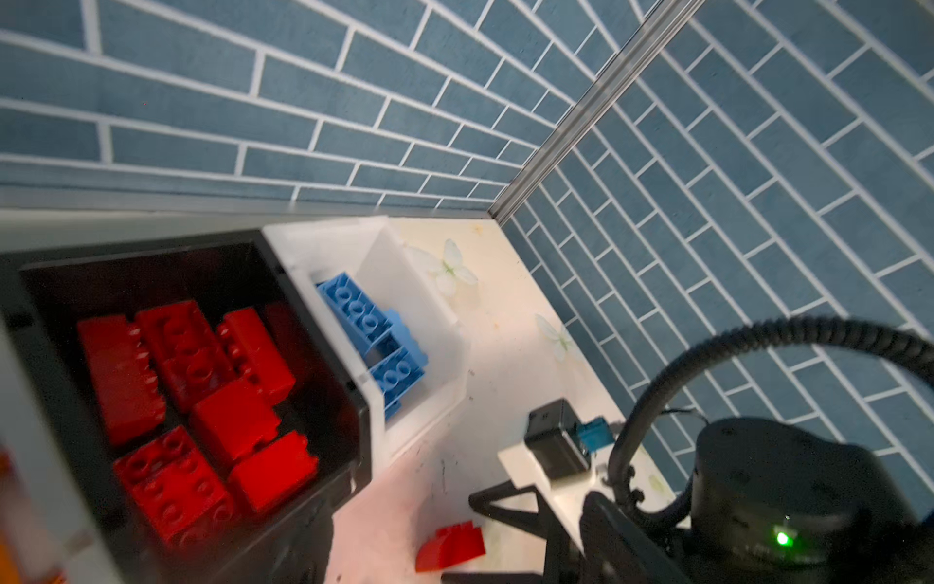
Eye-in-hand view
Are the gripper fingertips closer than 40 centimeters to the red lego? Format: JSON
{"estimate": true}
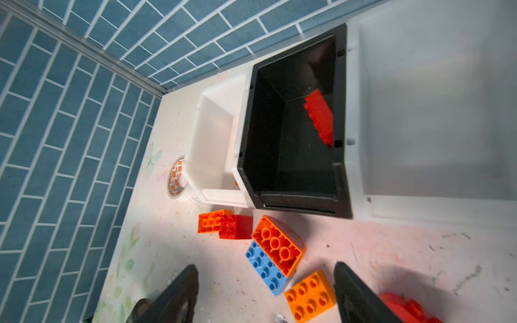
Are the gripper fingertips closer than 5.5 centimeters to the black container seen at 340,167? Format: JSON
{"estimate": false}
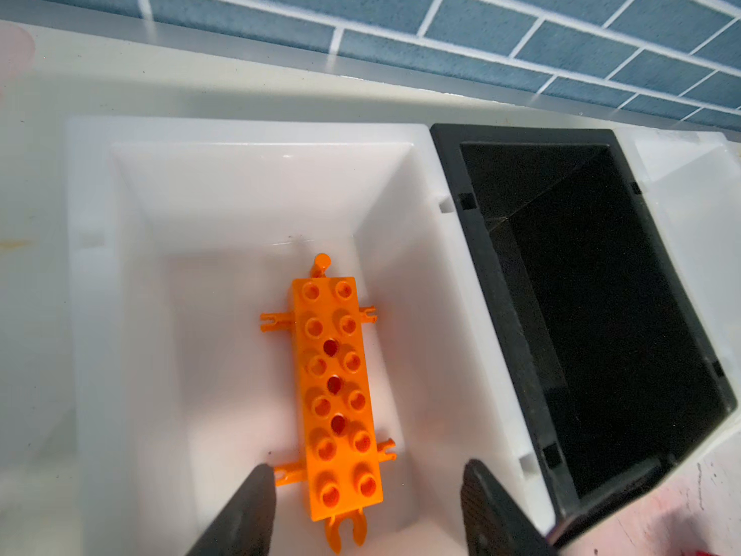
Are the gripper fingertips closer than 8.6 centimeters to the long spiky orange lego seen at 338,390? Format: JSON
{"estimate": true}
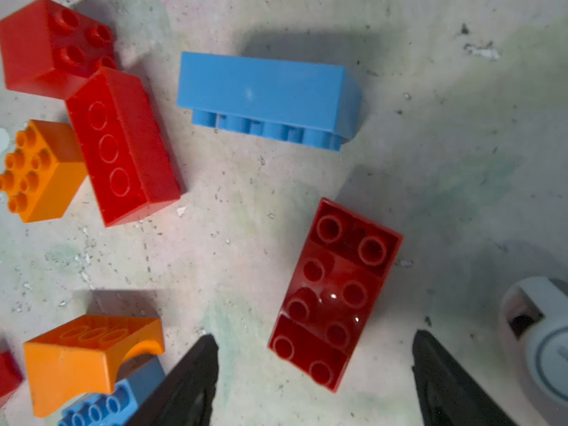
Are the gripper fingertips closer than 3 centimeters to the red lego? Format: JSON
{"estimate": true}
